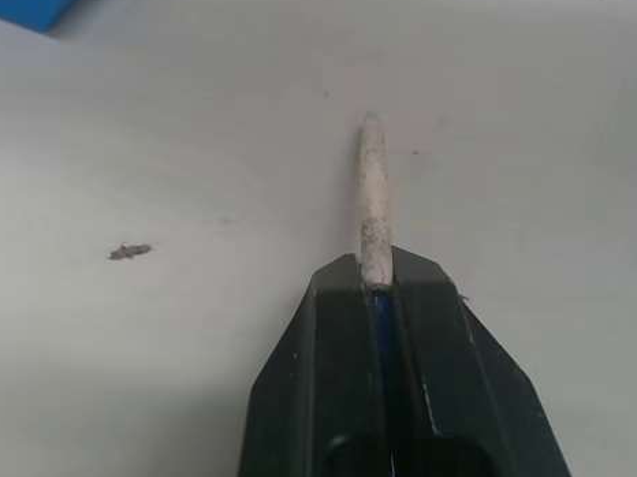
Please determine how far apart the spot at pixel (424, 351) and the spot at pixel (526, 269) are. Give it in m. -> Looks like 0.052 m.
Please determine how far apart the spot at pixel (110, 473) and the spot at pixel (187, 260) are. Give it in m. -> Looks like 0.038 m.
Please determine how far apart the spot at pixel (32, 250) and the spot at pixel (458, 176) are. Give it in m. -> Looks like 0.088 m.
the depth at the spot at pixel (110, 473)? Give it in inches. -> Estimated at 3.2 in.
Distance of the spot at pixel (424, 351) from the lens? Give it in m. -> It's roughly 0.065 m from the lens.
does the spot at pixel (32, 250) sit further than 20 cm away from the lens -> No.
